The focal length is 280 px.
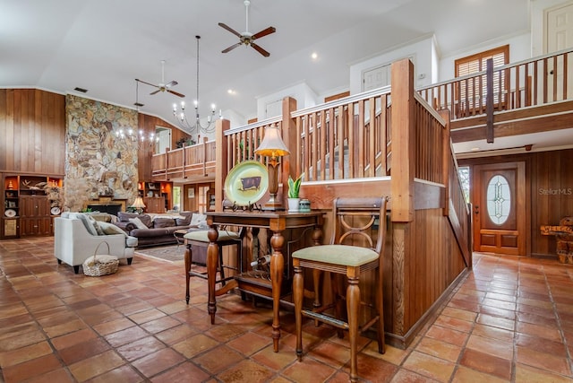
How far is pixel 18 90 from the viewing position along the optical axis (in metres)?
8.92

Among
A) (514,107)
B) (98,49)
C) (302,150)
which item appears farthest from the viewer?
(98,49)

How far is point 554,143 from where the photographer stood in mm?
5246

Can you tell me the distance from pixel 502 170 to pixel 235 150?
6.06 m

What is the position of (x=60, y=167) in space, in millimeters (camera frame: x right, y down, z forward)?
(-7873, -842, 9680)

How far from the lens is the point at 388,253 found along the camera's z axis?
2166mm

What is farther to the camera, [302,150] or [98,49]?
[98,49]

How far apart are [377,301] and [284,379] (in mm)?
814

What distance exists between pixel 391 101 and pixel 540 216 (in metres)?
5.80

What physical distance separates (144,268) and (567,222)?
7665 mm

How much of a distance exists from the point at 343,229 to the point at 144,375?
1722 mm

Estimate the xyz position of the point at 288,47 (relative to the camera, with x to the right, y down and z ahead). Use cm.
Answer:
(6, -385, 742)

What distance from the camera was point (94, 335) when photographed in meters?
2.25

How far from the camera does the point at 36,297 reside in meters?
3.18

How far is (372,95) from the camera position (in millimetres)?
2299

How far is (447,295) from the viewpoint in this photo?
10.5 ft

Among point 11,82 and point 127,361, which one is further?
point 11,82

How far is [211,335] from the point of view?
2.23 meters

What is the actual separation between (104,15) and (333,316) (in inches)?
303

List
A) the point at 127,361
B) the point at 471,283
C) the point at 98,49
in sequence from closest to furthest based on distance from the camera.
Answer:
1. the point at 127,361
2. the point at 471,283
3. the point at 98,49

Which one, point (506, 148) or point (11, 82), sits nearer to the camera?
point (506, 148)

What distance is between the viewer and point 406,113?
2061 mm

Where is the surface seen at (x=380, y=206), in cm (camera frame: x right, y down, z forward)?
(69, 11, 205)
